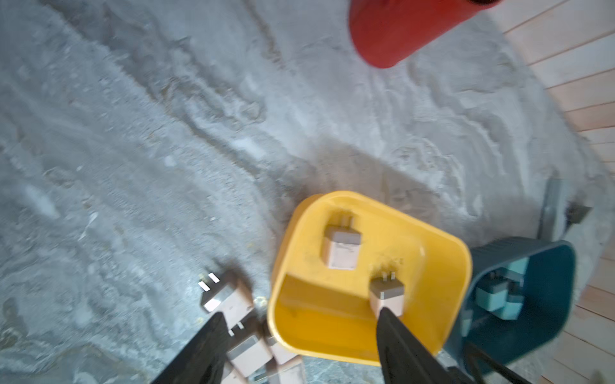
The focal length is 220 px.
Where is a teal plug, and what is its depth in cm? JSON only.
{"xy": [492, 287], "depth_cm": 34.6}
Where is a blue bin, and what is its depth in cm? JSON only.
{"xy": [507, 339], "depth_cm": 35.0}
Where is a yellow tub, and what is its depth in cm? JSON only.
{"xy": [321, 319], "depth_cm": 28.1}
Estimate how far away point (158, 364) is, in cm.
24.3
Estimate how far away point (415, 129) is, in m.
0.302
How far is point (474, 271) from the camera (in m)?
0.285
